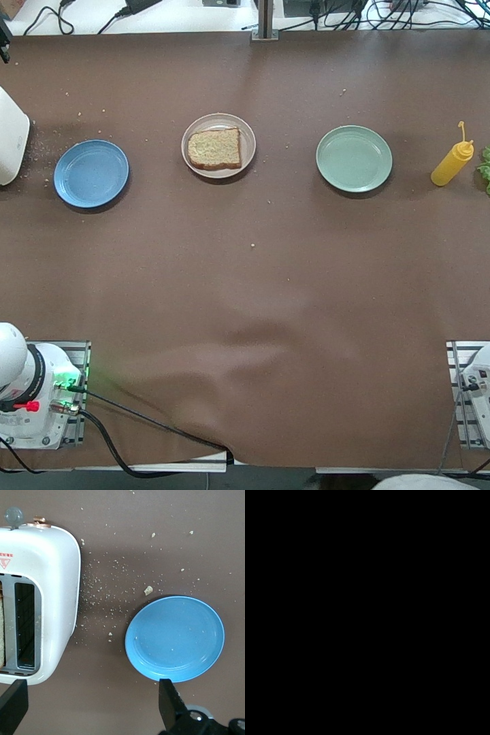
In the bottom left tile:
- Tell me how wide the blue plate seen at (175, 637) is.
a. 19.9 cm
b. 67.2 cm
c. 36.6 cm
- a
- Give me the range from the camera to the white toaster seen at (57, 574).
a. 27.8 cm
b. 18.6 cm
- a
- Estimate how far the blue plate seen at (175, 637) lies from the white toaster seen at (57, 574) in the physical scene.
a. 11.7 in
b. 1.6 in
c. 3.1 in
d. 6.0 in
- a
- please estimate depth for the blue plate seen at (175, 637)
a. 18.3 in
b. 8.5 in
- a
